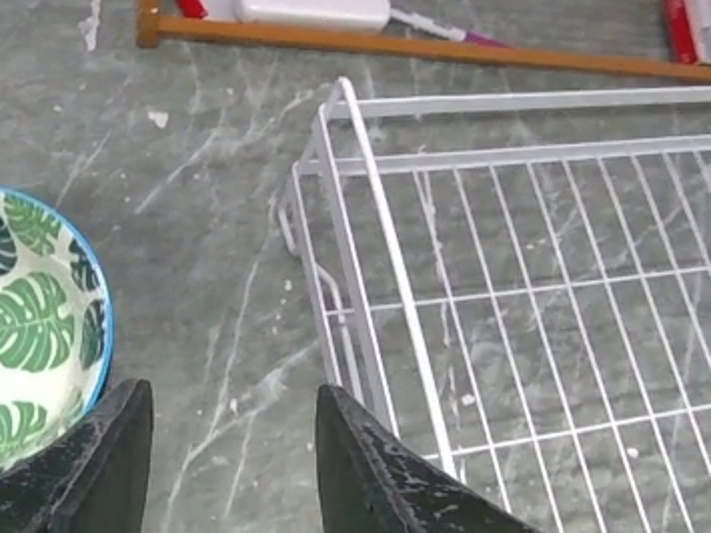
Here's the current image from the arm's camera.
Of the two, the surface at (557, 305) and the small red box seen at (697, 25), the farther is the small red box seen at (697, 25).
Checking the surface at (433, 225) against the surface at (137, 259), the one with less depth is the surface at (137, 259).
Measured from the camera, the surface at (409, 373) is 480 mm away.
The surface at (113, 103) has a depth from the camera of 485 mm.
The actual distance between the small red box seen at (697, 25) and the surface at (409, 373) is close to 381 mm.
